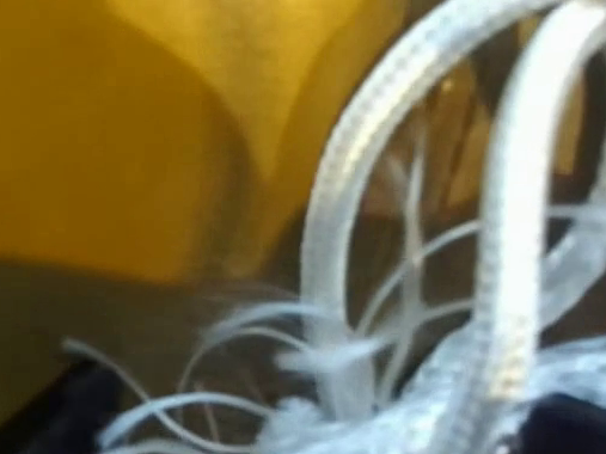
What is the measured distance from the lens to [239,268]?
14.2 cm

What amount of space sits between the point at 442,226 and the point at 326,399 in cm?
3.5

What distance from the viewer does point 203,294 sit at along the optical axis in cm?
14.2

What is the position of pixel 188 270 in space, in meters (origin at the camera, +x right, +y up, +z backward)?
(-0.018, -0.007, -0.139)

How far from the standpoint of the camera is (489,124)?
0.482 ft

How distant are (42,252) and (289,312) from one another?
0.042 m

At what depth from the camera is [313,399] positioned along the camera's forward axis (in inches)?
6.05

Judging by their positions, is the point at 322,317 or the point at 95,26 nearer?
the point at 95,26

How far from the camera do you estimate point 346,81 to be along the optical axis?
0.133m

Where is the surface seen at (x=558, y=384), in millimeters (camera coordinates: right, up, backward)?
(38, -24, -142)

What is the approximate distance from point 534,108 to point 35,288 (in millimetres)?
78

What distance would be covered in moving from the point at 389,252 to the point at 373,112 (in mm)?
30

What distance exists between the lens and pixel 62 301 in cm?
13.5

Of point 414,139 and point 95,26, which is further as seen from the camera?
point 414,139

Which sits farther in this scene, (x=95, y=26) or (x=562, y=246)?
(x=562, y=246)

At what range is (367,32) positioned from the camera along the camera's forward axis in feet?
0.427

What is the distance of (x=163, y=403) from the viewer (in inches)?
5.75

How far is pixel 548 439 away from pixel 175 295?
0.059 m

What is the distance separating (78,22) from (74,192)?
0.025 m

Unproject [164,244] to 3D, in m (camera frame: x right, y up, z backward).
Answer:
(-0.022, -0.003, -0.136)

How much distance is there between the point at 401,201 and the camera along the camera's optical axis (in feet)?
0.488
